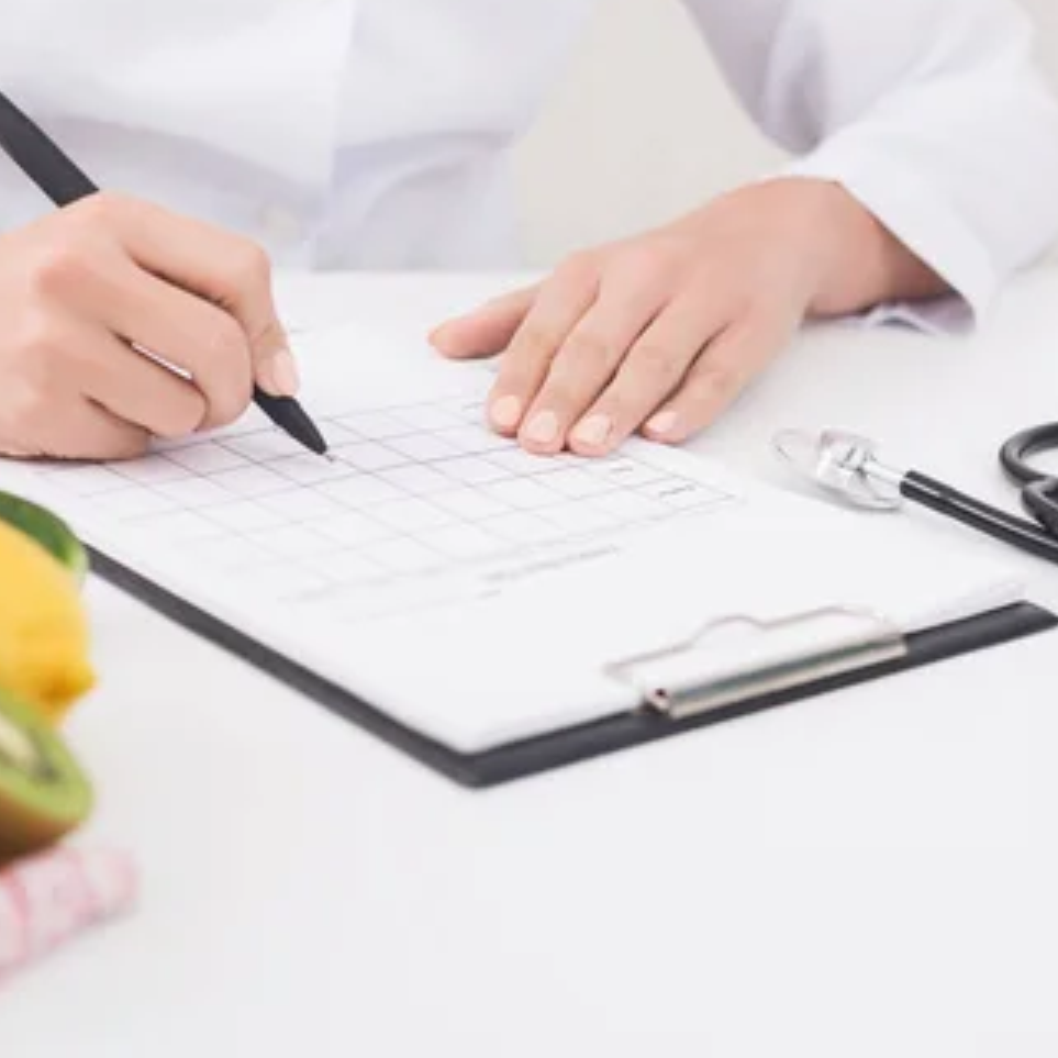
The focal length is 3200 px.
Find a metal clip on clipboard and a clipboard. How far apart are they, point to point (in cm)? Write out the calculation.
Metal clip on clipboard: pixel (759, 657), depth ≈ 80.8 cm
Clipboard: pixel (654, 670), depth ≈ 79.5 cm
Difference in the image plane ≈ 2.8 cm
Depth difference = 80.8 − 79.5 = 1.3 cm
Straight-line distance = √(difference in the image plane² + depth difference²) = √(2.8² + 1.3²) = 3.1 cm
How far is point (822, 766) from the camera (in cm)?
77.0
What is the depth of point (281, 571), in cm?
86.2
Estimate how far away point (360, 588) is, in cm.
84.8
